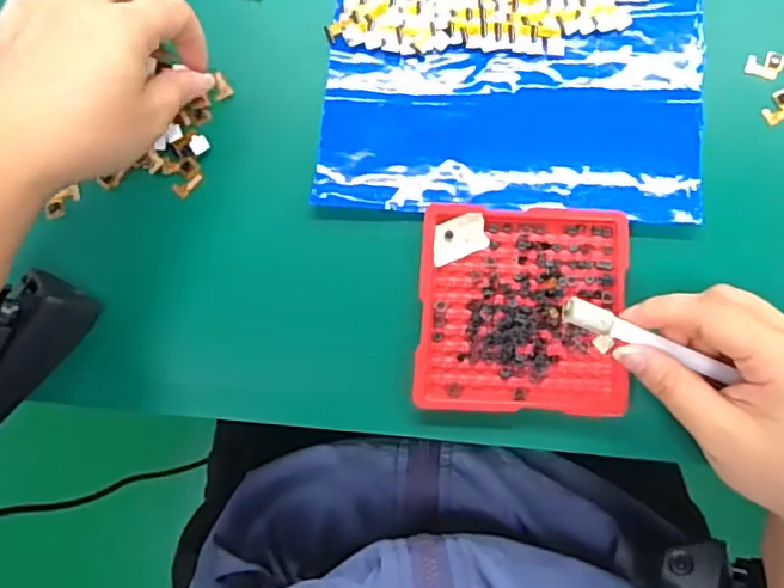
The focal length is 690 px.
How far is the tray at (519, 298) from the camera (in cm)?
33.8
